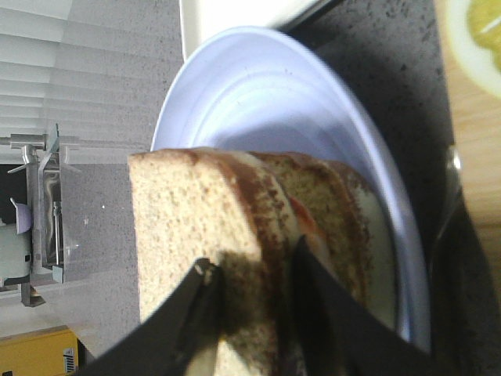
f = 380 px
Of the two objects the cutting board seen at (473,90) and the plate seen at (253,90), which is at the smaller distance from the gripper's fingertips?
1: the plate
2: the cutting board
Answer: 2: the cutting board
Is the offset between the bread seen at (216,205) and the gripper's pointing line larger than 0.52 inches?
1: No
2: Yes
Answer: 2: Yes
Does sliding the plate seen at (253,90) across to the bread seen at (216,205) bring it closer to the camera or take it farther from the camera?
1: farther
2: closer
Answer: 2: closer
